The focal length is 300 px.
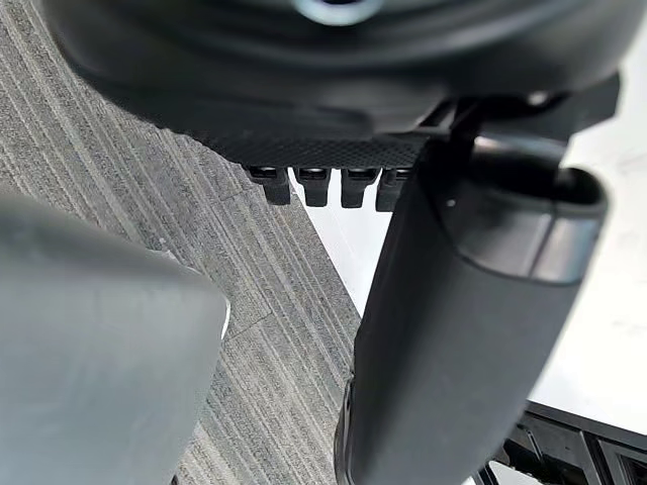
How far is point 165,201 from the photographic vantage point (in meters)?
0.594

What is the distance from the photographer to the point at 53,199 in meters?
0.537

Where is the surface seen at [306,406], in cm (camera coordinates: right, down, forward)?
(-7.2, 34.1, 67.8)

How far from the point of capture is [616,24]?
0.042 meters

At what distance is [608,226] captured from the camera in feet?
0.702

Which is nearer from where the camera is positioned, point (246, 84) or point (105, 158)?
point (246, 84)

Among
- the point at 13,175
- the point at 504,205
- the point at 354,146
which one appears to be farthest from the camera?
the point at 13,175

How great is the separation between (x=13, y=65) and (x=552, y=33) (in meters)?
0.844

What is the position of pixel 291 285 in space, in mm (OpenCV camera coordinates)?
(-106, 68, 681)

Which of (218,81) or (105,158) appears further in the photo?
(105,158)

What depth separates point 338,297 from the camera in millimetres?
722

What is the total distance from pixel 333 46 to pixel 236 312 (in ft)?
2.123

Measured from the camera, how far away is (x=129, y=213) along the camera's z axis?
1.878ft

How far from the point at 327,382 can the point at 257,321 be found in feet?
0.718

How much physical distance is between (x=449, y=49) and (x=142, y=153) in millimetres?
694

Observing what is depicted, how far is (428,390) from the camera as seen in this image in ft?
0.168

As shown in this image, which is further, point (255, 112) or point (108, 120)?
point (108, 120)

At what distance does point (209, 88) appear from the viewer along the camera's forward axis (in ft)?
0.154

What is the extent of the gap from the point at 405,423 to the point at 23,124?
0.789m

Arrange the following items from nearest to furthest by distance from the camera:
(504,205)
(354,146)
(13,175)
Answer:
1. (504,205)
2. (354,146)
3. (13,175)

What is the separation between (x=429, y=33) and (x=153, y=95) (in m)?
0.043

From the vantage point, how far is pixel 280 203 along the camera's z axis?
0.456ft

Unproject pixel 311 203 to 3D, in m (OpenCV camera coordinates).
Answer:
(-0.013, -0.025, 0.147)
